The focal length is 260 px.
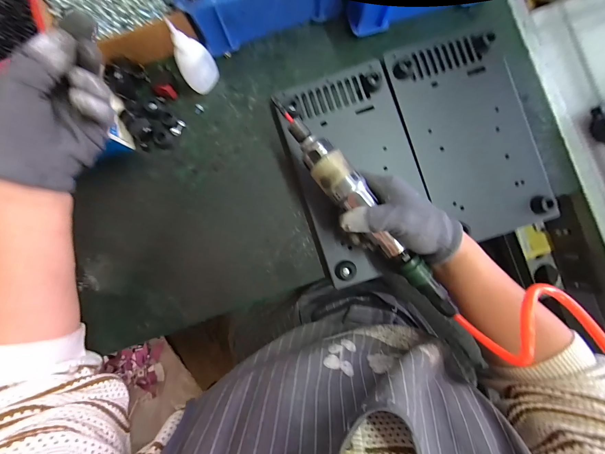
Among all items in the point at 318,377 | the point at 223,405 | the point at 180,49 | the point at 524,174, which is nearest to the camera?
the point at 223,405

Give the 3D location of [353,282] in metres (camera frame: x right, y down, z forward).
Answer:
(0.065, 0.070, 0.324)

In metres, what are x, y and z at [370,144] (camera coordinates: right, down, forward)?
(0.089, -0.108, 0.337)

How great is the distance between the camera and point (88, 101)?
0.202m

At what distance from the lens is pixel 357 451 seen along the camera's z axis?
190mm

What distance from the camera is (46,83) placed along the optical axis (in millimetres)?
195

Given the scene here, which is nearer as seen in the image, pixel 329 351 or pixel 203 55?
pixel 329 351

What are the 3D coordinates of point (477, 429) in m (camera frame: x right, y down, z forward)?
(0.135, 0.156, 0.198)

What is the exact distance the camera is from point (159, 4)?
301 mm

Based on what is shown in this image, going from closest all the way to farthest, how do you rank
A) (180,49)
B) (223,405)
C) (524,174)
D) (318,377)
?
(223,405), (318,377), (180,49), (524,174)

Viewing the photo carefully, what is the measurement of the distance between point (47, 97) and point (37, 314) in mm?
186

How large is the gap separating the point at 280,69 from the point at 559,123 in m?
0.387

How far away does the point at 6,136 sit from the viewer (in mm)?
186

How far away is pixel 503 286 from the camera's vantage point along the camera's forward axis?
0.264m

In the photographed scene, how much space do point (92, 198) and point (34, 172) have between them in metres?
0.158

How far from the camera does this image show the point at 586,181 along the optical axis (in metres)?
0.350

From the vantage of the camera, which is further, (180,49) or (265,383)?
(180,49)

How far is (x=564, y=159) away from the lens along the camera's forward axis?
0.353 metres

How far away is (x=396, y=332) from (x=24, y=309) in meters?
0.369

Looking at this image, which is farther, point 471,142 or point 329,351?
point 471,142

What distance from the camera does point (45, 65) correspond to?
0.624 ft

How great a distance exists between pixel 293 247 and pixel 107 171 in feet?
0.873

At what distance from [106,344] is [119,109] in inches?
11.98
